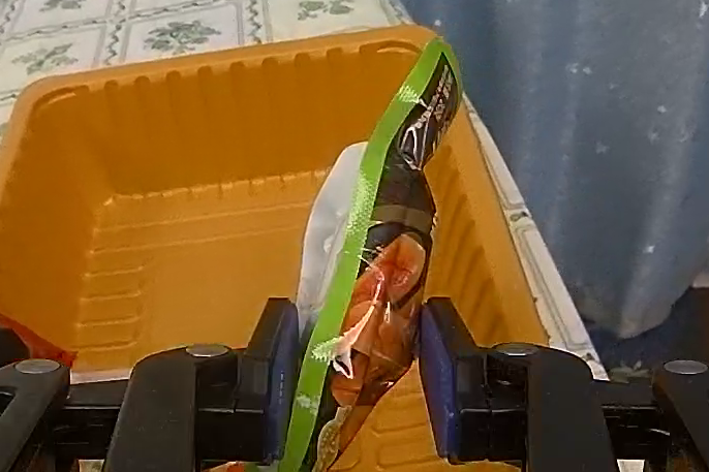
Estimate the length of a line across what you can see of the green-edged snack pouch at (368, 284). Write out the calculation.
Real size ≈ 1.7 cm
Opposite edges: (327, 270), (420, 303)
Size in pixels = √((420 - 327)² + (303 - 270)²) = 99 px
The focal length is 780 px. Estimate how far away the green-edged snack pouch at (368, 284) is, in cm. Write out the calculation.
Distance = focal length × real size / size in pixels = 780 × 1.7 / 99 = 13.4 cm
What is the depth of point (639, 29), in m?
0.823
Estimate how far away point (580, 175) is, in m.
0.983
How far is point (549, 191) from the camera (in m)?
1.001
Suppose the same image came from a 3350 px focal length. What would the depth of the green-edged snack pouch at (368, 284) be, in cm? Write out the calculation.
Distance = focal length × real size / size in pixels = 3350 × 1.7 / 99 = 57.5 cm
